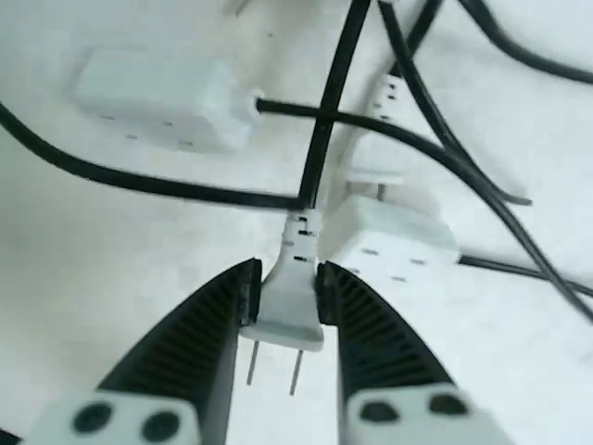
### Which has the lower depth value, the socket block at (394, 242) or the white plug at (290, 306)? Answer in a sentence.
Pretty sure it's the white plug.

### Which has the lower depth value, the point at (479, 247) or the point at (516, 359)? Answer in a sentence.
Pretty sure it's the point at (479, 247).

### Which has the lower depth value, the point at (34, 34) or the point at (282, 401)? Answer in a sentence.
Pretty sure it's the point at (34, 34).

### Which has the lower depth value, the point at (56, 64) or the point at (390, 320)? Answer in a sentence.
Pretty sure it's the point at (390, 320).

